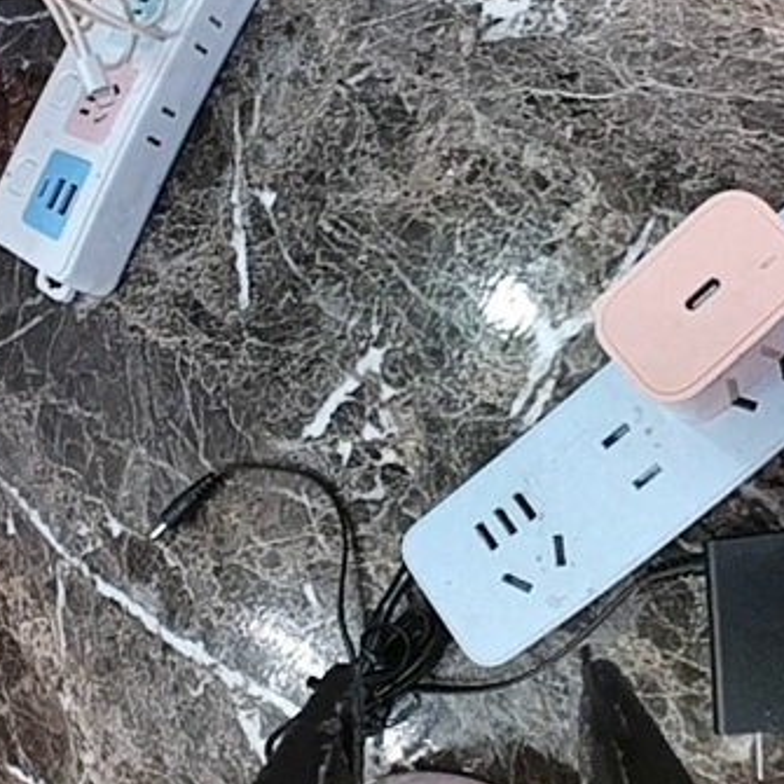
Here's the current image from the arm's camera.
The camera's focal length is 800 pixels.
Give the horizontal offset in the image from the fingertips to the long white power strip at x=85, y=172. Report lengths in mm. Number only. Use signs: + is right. -153
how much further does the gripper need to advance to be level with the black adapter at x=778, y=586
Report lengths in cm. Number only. 6.0
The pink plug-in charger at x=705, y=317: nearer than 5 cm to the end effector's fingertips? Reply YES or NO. NO.
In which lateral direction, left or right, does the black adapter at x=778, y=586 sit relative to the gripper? right
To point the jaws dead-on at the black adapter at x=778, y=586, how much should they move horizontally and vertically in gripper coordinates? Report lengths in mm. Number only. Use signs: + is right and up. 71, -47
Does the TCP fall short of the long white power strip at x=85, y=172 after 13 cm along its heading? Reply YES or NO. YES.
